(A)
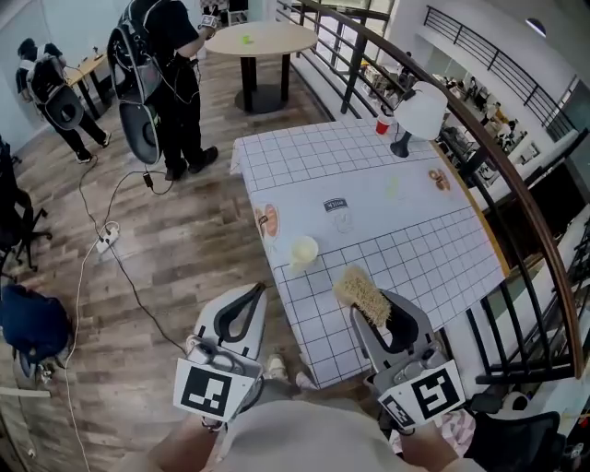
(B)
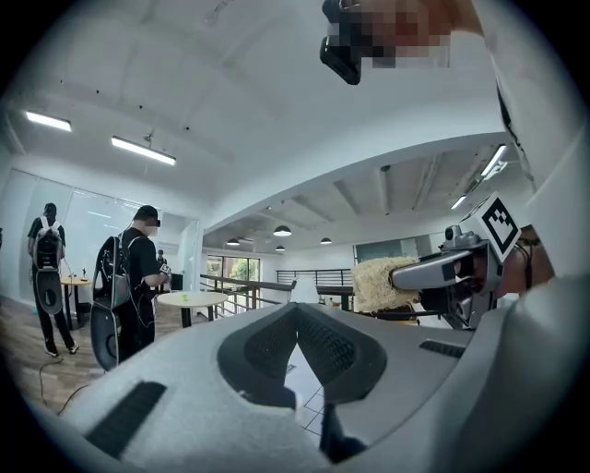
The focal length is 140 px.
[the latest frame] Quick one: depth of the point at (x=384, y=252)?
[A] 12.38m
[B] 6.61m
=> [B] 6.61m
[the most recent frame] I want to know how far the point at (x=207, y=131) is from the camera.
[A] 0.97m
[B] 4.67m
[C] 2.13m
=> [C] 2.13m
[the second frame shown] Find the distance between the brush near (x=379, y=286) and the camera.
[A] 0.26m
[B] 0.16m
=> [B] 0.16m
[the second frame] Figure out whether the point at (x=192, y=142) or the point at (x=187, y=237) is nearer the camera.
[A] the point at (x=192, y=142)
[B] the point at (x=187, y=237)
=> [A] the point at (x=192, y=142)
